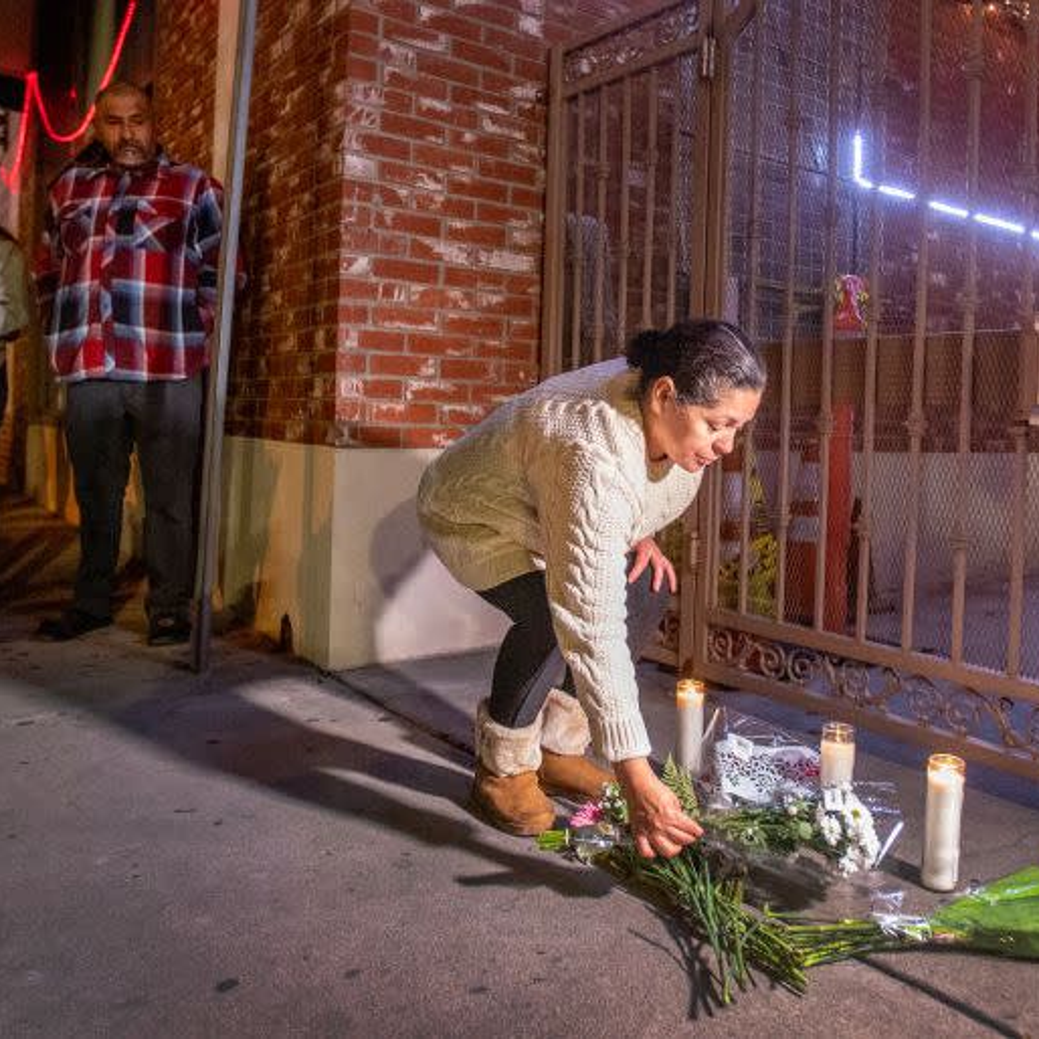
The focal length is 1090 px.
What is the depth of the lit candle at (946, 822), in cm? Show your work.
Edges: (946, 752), (940, 893)
Physical size ≈ 27.5 cm
Size in pixels = √((946 − 940)² + (893 − 752)²) = 141 px
Depth = focal length × physical size ÷ size in pixels = 1090 × 27.5 ÷ 141 = 212.6 cm
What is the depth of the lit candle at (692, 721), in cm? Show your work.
Edges: (690, 677), (690, 773)
Physical size ≈ 23.9 cm
Size in pixels = 773 − 677 = 96 px
Depth = focal length × physical size ÷ size in pixels = 1090 × 23.9 ÷ 96 = 271.4 cm
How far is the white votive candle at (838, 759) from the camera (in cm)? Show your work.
Edges: (838, 722), (838, 787)
Physical size ≈ 14.1 cm
Size in pixels = 787 − 722 = 65 px
Depth = focal length × physical size ÷ size in pixels = 1090 × 14.1 ÷ 65 = 236.4 cm
